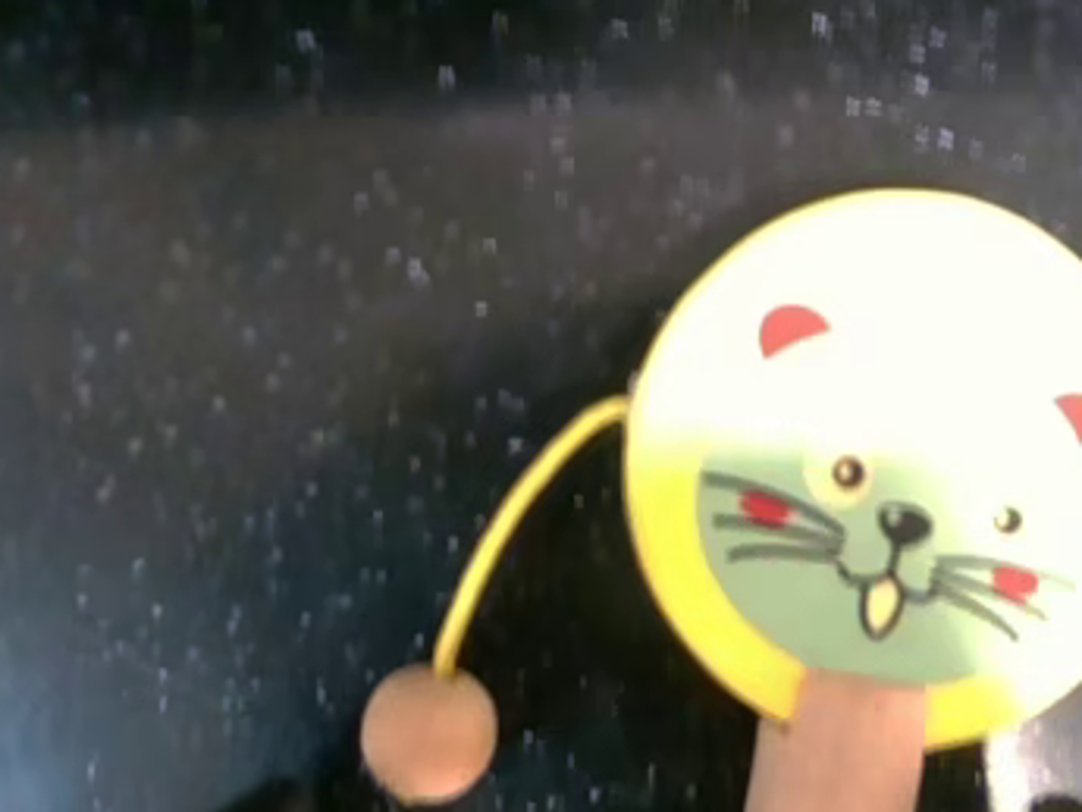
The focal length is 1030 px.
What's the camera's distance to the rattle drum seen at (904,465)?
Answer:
About 8.4 cm.
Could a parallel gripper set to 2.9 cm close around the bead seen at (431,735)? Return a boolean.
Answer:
true
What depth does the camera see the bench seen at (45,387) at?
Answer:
Roughly 9.4 cm.
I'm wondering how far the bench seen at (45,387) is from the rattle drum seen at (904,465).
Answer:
I'd say 7.8 cm.
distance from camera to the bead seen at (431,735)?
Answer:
Close to 9.1 cm.
